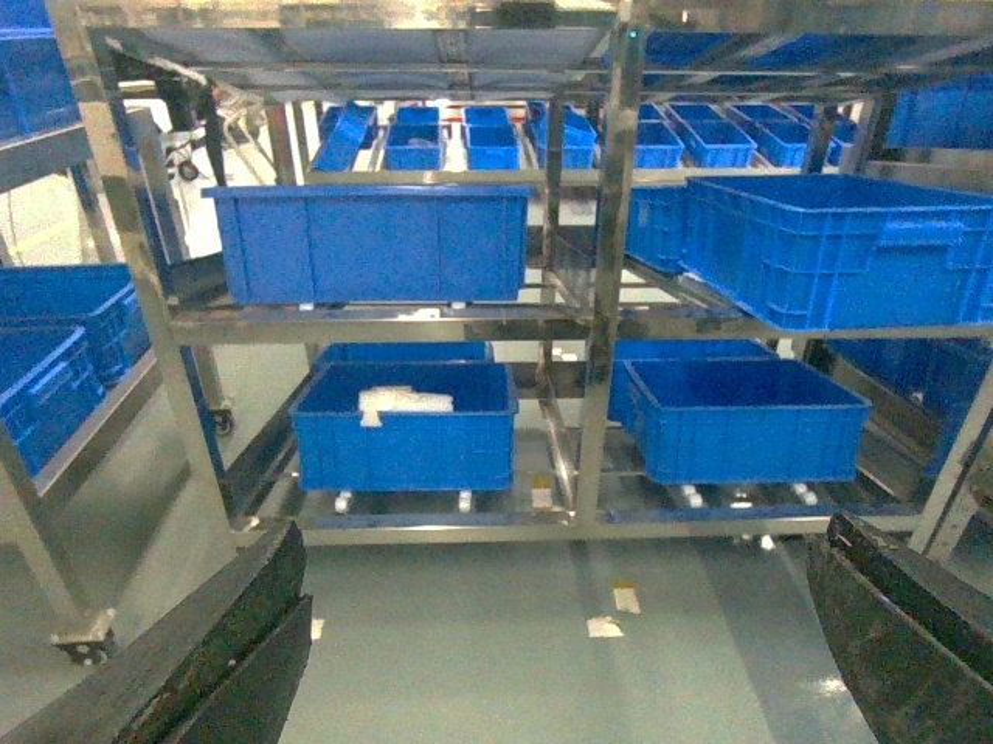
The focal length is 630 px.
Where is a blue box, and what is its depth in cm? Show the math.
Location: (357, 244)
Edges: (224, 245), (525, 242)
Span in the image = sqrt((525 - 224)^2 + (245 - 242)^2) = 301 px
Actual span ≈ 44.5 cm
Depth = focal length * actual span / span in the image = 630 * 44.5 / 301 = 93.1 cm
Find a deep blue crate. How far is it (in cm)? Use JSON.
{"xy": [50, 386], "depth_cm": 108.5}
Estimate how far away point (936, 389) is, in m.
1.406
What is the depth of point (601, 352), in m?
0.953
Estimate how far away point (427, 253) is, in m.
0.932
